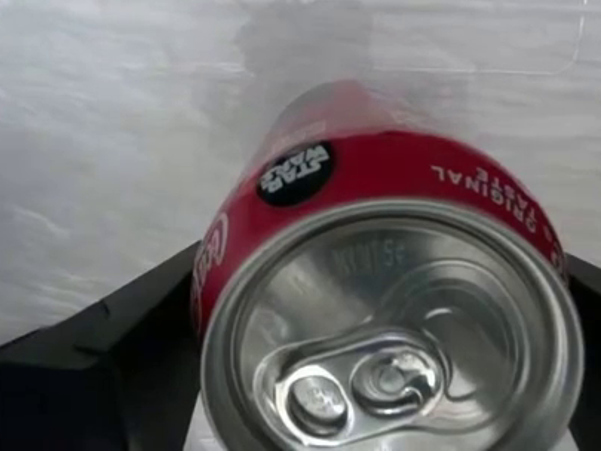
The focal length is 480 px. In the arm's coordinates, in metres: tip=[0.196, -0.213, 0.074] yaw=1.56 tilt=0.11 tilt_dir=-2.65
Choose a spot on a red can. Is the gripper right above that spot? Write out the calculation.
Red can: pixel (388, 310)
Spot straight below the gripper: (378, 267)
Gap right in the picture ~ -0.001 m
Gap up in the picture ~ 0.010 m (measured parallel to the ground, though from here the point appears below the landing spot)
Picture right, in the arm's axes = (cos(yaw), sin(yaw)) = (cos(1.56), sin(1.56)) = (0.011, 1.000)
Picture up, in the arm's axes = (-sin(yaw), cos(yaw)) = (-1.000, 0.011)
Move = gap right * picture right + gap up * picture up = -0.001 * (0.011, 1.000) + 0.010 * (-1.000, 0.011) = (-0.010, -0.001) m
New position = tip + move = (0.196, -0.213) + (-0.010, -0.001) = (0.186, -0.214) m
Distance to move = sqrt((-0.010)**2 + (-0.001)**2) = 0.010 m
Lined up (within 0.02 m)? 0.010 < 0.02, so yes
